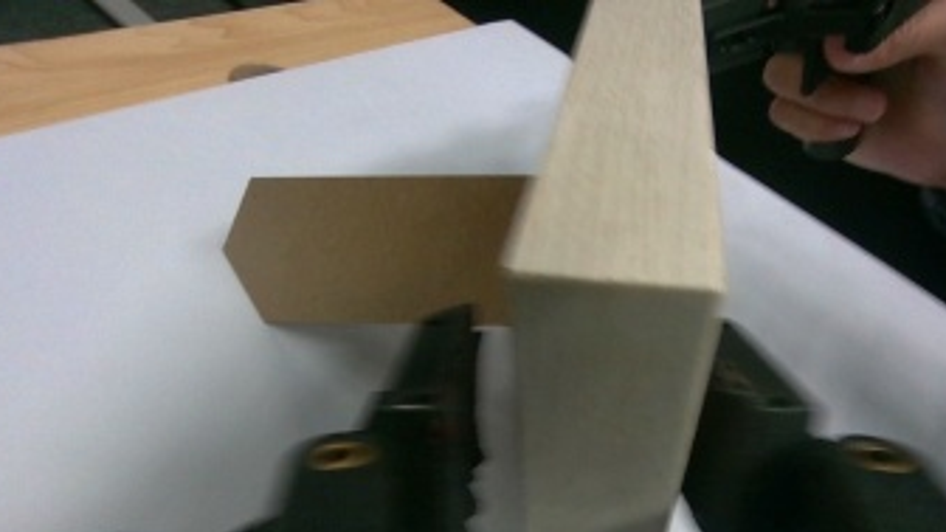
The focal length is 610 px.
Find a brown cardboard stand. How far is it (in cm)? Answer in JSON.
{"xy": [370, 246], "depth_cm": 23.2}
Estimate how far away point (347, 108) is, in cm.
38.9
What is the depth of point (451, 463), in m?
0.081
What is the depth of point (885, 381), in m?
0.393
